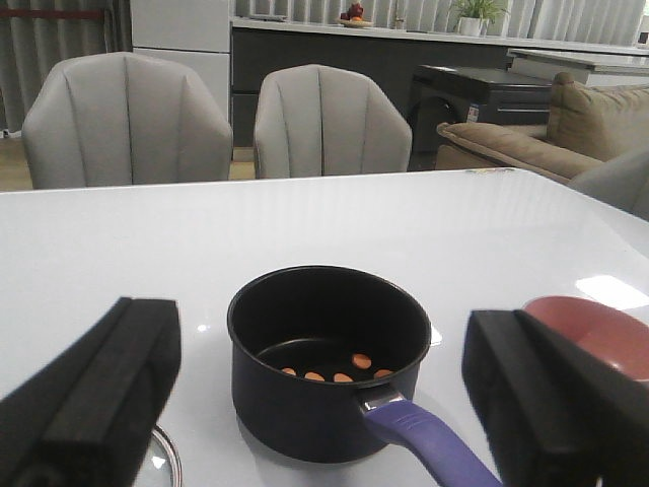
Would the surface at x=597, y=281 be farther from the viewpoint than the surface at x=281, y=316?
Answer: yes
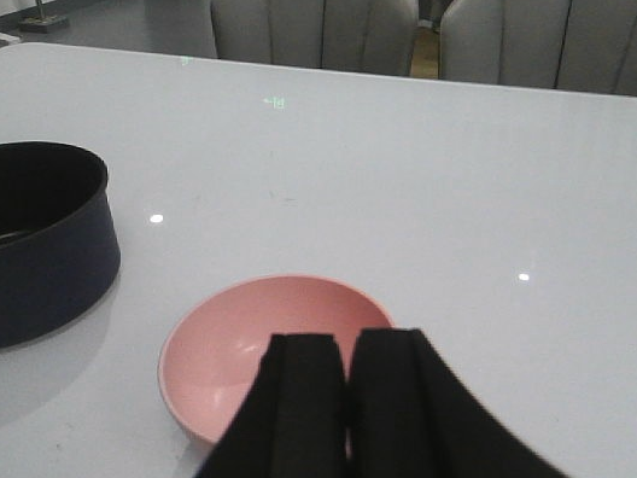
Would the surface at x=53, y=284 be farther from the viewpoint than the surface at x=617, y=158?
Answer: no
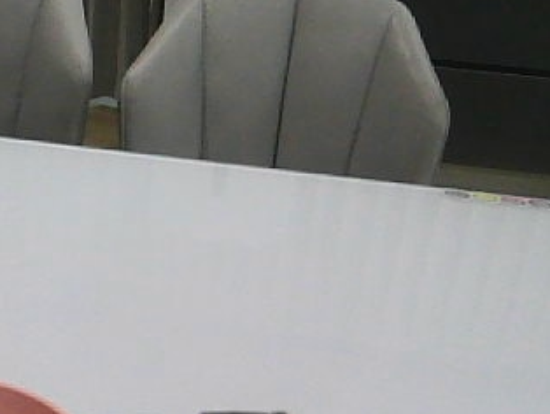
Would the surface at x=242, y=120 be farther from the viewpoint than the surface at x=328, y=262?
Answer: yes
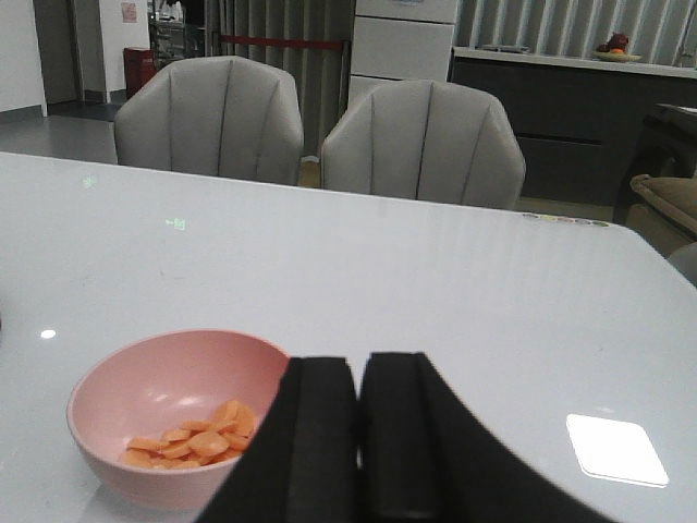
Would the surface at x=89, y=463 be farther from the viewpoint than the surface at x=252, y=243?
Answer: no
